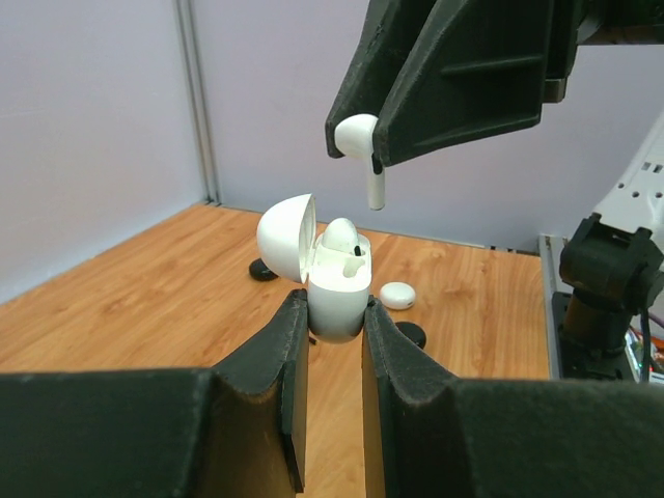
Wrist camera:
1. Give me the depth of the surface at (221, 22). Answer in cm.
Approximately 80 cm.
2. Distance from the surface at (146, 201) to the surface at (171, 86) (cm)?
The distance is about 24 cm.
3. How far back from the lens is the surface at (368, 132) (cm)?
Maybe 12 cm.
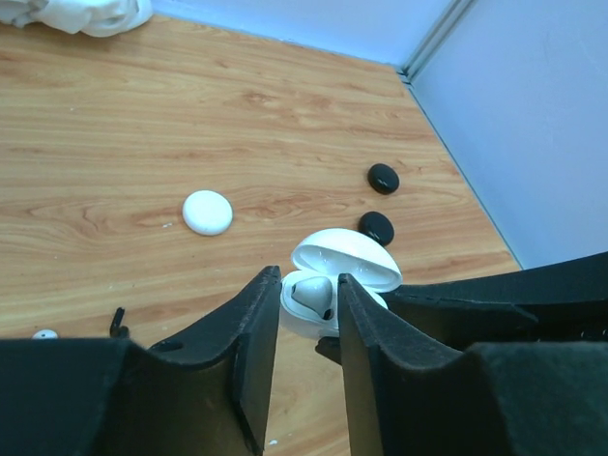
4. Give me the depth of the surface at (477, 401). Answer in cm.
Approximately 3 cm.
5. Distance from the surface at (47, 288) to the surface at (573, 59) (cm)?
The distance is about 77 cm.
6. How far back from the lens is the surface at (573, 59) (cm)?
Maybe 60 cm.
